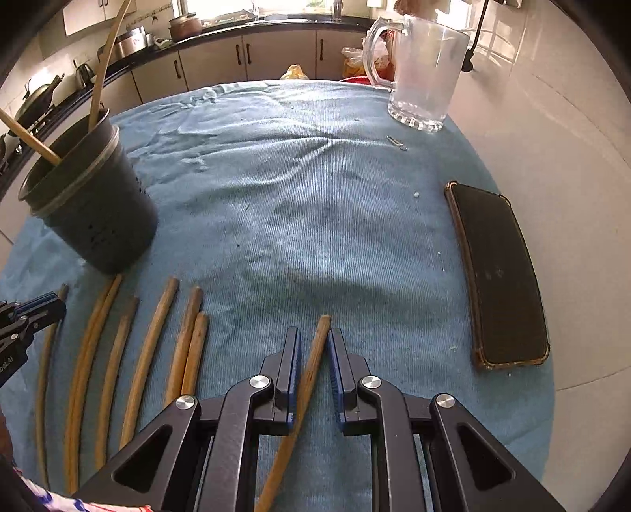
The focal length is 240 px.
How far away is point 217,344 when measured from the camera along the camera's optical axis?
0.411 feet

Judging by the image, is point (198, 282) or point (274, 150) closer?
point (198, 282)

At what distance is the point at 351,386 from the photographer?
0.078m

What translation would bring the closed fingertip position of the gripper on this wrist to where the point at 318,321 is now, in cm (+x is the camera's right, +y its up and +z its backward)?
(0.3, 0.9, -0.4)

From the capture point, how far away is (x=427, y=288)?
144 mm

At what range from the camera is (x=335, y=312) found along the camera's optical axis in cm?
13.6

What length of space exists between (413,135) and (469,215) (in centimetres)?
13.1

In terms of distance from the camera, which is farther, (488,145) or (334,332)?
(488,145)

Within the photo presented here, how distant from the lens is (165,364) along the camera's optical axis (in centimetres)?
11.7

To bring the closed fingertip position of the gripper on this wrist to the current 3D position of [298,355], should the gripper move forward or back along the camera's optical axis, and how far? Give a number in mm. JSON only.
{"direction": "back", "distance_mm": 21}

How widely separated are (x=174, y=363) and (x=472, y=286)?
19.4 cm

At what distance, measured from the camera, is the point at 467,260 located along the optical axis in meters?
0.149

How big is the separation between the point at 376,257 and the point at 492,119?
1.373ft

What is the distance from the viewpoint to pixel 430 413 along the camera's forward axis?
0.064 meters

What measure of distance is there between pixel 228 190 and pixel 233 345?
12.2 centimetres

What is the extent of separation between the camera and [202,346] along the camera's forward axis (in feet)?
0.402

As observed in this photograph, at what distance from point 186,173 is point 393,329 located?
215 millimetres

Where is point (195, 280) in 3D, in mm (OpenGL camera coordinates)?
(-74, -5, -143)

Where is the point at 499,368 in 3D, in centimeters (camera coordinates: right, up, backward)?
(12.6, -6.4, -11.6)

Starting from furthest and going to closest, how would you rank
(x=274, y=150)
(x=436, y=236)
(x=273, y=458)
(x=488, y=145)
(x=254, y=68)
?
1. (x=254, y=68)
2. (x=488, y=145)
3. (x=274, y=150)
4. (x=436, y=236)
5. (x=273, y=458)

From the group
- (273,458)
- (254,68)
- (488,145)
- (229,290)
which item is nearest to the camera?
(273,458)

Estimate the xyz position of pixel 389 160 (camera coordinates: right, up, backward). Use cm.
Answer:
(7.4, 10.6, -20.4)

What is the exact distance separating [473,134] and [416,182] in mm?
353

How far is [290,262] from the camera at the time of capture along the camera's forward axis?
14.9cm

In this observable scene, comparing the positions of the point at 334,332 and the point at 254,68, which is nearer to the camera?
the point at 334,332

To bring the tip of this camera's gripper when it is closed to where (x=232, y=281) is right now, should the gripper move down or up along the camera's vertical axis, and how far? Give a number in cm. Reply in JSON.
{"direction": "up", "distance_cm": 3.1}

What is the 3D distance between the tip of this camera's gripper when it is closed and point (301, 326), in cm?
1.0
